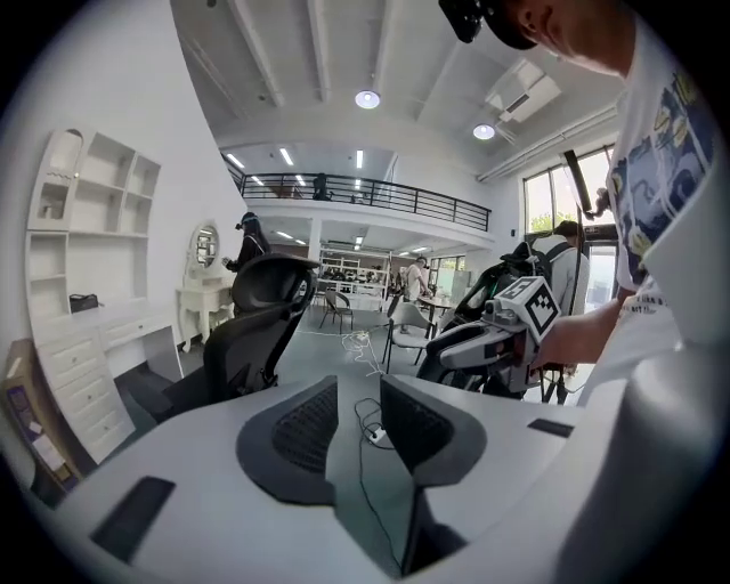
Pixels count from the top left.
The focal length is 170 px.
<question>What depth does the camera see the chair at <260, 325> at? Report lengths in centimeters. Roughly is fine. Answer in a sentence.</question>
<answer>The camera is separated from the chair at <260, 325> by 38 cm.</answer>
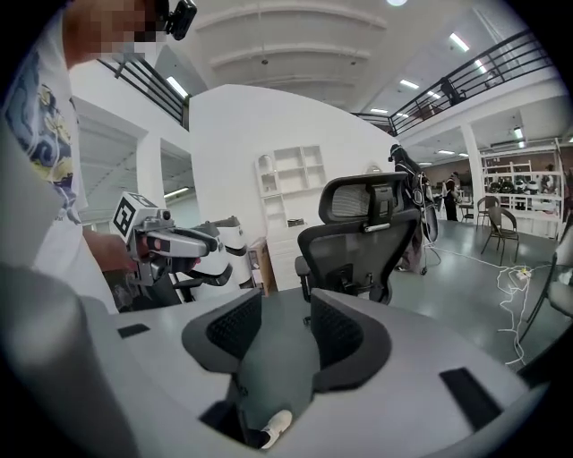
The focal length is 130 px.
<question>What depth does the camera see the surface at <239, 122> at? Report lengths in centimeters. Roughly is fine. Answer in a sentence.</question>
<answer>The camera is separated from the surface at <239, 122> by 186 cm.</answer>
